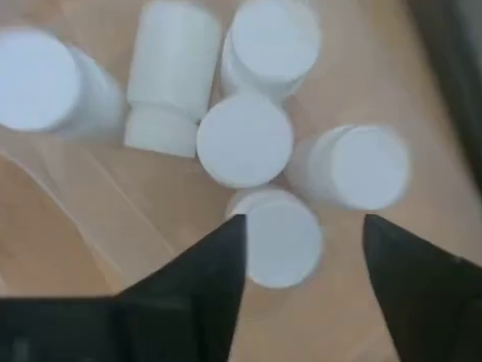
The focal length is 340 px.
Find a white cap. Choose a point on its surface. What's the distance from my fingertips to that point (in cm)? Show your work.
Where the fingertips would meet: at (301, 238), depth ≈ 10.9 cm
White cap: at (245, 141), depth ≈ 13.1 cm
Forward = object depth - fingertip depth = 13.1 - 10.9 = 2.2 cm
Right of the fingertips ≈ -2.0 cm
Down from the fingertips ≈ -3.4 cm
Straight-line distance = √(forward² + right² + down²) = √(2.2² + (-2.0)² + (-3.4)²) = 4.5 cm
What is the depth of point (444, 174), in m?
0.23
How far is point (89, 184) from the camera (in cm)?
19.1
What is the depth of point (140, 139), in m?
0.16
